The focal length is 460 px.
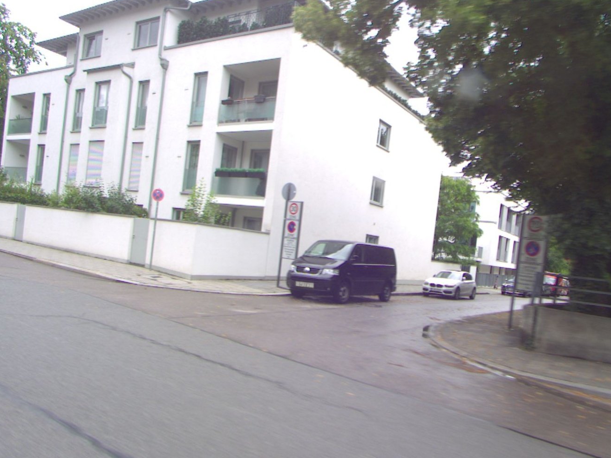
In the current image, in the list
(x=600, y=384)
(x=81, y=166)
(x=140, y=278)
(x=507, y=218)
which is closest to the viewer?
(x=600, y=384)

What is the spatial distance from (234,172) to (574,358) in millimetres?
14206

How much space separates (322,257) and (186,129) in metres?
10.4

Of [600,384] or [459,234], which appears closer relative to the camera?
[600,384]

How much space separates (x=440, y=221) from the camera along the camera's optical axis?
3276 centimetres

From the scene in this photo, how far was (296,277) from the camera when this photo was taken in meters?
14.0

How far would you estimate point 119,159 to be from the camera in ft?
77.5

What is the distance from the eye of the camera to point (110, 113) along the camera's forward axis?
23874 millimetres

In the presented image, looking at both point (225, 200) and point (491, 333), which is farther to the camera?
point (225, 200)

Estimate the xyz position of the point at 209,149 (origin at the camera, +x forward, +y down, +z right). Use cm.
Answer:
(2016, -320, -399)

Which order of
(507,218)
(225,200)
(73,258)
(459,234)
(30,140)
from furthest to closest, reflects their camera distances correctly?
(507,218) > (459,234) > (30,140) > (225,200) > (73,258)

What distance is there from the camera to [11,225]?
22.4 meters

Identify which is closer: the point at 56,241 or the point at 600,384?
the point at 600,384

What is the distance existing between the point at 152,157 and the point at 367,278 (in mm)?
12938

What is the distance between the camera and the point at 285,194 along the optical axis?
16.1 metres

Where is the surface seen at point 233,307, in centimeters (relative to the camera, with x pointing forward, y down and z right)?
(1052, 172, -160)

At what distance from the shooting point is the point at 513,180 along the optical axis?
10.5 metres

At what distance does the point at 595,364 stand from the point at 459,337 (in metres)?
2.73

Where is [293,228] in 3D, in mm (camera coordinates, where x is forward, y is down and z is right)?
(15692, 5, -377)

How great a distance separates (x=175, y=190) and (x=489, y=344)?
52.4ft

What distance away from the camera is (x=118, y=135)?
23.5m

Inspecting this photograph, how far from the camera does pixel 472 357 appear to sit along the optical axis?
25.9 ft

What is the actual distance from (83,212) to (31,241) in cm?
410
